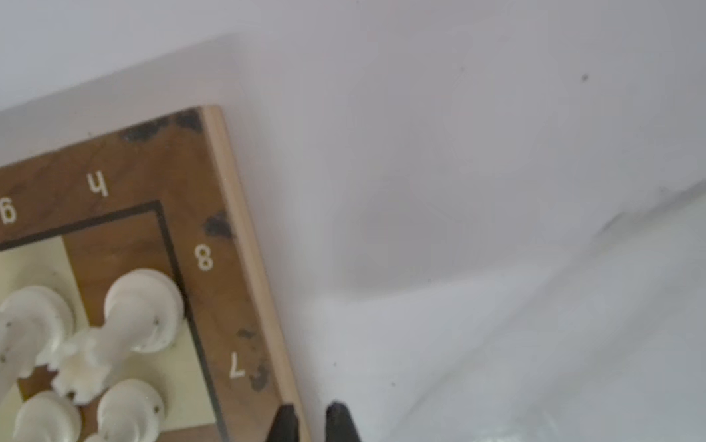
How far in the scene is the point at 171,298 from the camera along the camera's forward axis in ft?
0.35

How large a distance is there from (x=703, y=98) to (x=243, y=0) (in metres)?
0.11

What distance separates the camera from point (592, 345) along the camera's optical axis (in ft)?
0.41

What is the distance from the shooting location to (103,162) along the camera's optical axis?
103mm

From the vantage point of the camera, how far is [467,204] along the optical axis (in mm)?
117

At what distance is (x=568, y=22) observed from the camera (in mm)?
106

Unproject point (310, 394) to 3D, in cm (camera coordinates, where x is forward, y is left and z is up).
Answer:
(13.2, 1.3, -4.5)

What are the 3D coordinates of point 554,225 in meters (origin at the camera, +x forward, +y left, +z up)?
(0.118, -0.049, 0.000)

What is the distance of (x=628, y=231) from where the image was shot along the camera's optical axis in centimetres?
11.7

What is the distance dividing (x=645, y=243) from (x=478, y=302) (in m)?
0.04

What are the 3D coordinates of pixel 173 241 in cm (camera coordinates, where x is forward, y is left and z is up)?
(10.6, 4.4, -0.4)

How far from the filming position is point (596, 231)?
0.12 meters

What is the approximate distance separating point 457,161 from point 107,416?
0.351ft

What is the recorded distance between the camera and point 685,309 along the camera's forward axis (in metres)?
0.12

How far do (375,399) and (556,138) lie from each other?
0.264 feet

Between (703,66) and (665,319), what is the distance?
0.06 m

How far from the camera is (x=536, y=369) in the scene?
12.7 cm

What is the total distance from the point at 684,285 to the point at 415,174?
0.07 metres
